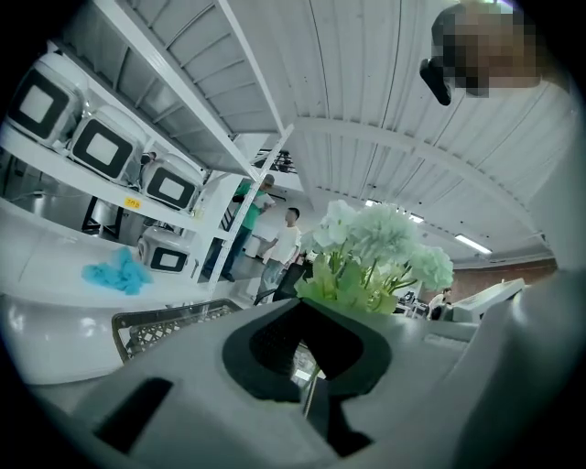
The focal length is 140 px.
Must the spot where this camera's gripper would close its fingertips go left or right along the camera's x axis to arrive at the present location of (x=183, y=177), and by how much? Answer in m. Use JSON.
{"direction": "left", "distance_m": 0.605}

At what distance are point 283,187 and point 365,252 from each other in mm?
4087

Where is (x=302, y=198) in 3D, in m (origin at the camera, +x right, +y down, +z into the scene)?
(0.176, -1.176, 4.627)

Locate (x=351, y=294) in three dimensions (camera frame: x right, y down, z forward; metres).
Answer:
(0.046, 0.053, 0.109)

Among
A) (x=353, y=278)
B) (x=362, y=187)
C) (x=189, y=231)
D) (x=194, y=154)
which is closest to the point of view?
(x=353, y=278)

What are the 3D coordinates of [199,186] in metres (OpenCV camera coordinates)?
(-0.560, -0.265, 0.670)

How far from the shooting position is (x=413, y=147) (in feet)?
3.991

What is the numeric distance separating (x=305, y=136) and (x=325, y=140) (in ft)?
1.168

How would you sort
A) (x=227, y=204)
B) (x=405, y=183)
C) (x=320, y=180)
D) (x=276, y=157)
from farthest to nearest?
(x=276, y=157) > (x=320, y=180) > (x=405, y=183) > (x=227, y=204)

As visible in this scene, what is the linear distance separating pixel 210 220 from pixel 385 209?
4.265ft

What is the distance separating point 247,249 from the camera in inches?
178.83

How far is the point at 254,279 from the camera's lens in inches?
96.64

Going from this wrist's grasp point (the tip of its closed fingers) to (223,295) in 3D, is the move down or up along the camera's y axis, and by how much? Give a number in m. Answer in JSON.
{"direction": "down", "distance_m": 0.809}

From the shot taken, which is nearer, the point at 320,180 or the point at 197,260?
the point at 197,260

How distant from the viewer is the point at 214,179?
100.5cm

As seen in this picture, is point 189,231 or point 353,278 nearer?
point 353,278

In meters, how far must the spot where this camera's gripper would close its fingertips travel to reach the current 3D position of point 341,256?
0.045

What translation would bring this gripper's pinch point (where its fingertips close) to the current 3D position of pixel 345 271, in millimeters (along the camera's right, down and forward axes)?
(34, -19, 6)

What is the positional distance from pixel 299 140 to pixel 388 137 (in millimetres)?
1375

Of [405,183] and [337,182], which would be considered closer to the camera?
[405,183]

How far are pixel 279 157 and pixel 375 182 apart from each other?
331.9 centimetres

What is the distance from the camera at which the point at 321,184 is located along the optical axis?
3386 millimetres

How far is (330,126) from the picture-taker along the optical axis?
156.3cm

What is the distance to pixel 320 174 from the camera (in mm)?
2997

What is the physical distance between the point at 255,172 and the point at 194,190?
387mm

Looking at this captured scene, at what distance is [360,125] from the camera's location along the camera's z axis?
1436 mm

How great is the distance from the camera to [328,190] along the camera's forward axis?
11.571 feet
